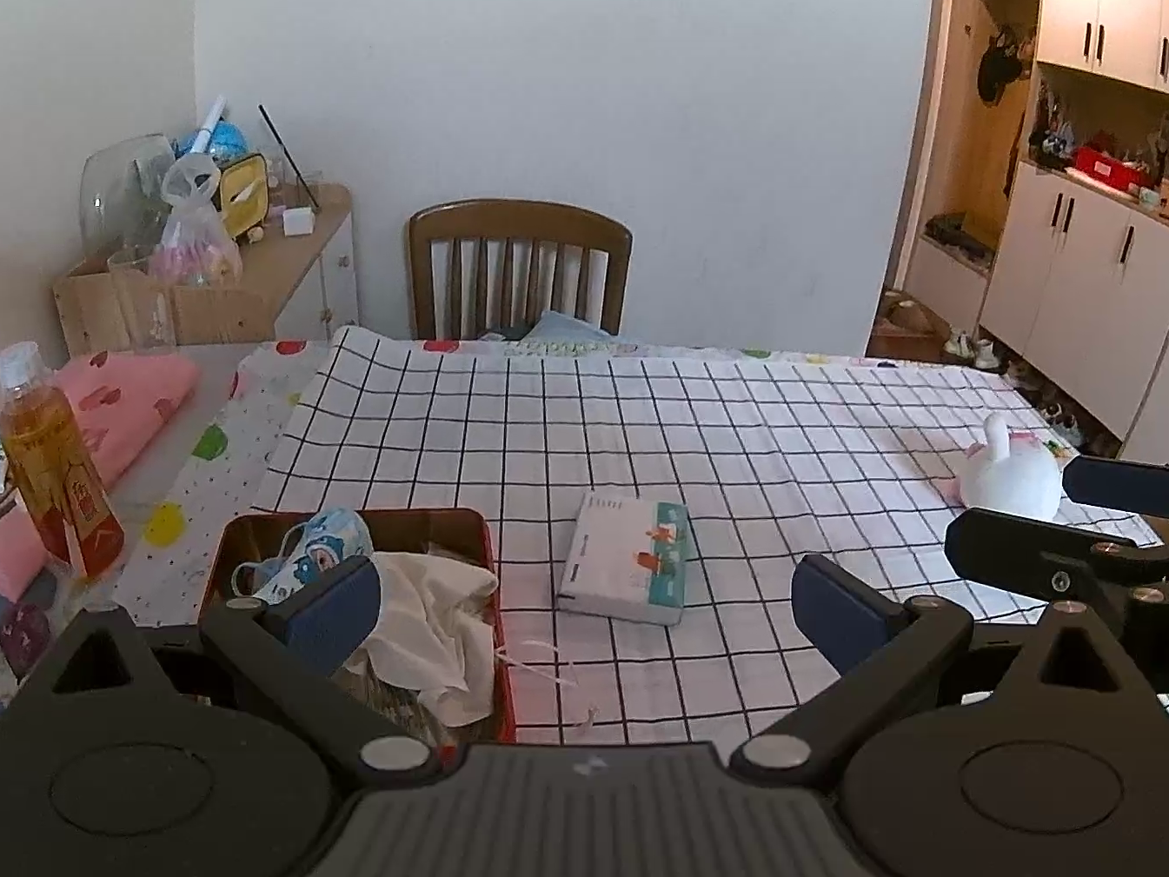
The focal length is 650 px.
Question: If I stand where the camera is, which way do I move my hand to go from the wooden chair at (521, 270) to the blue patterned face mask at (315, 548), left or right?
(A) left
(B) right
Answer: (A) left

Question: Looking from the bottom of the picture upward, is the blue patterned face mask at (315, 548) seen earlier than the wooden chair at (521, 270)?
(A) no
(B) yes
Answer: (B) yes

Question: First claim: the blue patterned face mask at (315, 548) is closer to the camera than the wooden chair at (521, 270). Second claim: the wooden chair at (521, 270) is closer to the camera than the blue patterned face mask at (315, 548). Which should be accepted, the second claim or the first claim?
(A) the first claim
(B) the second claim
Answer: (A) the first claim

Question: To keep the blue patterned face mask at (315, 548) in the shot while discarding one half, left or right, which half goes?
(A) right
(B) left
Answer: (A) right

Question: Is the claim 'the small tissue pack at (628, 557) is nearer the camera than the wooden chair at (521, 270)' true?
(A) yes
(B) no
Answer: (A) yes

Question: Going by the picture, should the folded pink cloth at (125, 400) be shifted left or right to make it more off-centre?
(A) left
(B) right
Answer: (A) left

